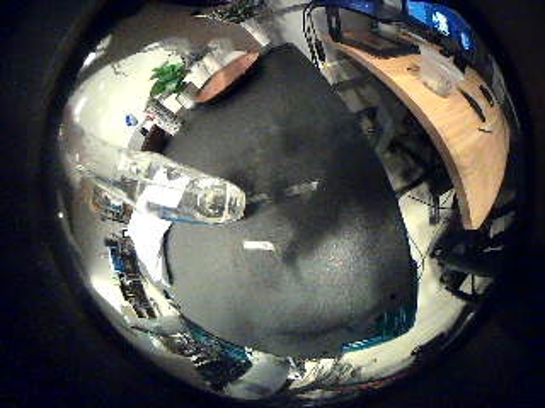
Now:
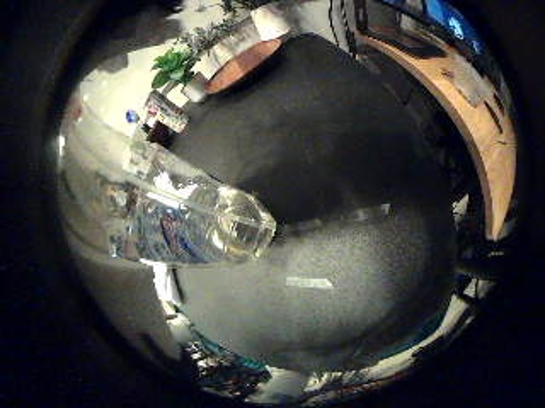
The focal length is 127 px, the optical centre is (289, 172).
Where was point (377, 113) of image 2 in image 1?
[327, 111]
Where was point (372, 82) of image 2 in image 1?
[329, 85]
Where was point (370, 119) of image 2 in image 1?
[320, 117]
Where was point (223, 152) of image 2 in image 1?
[209, 150]
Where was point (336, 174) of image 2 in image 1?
[287, 161]
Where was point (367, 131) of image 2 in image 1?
[315, 127]
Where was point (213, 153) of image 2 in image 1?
[201, 152]
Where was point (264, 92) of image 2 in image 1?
[243, 100]
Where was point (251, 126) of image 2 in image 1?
[231, 129]
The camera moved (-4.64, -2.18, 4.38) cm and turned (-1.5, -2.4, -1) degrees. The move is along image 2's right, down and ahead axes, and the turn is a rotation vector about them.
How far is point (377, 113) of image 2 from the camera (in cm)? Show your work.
Match in image 1: (327, 111)
Lens distortion: too large to triangulate
Estimated depth ≈ 13.7 cm
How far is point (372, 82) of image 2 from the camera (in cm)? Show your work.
Match in image 1: (329, 85)
Lens distortion: too large to triangulate
Estimated depth ≈ 15.5 cm
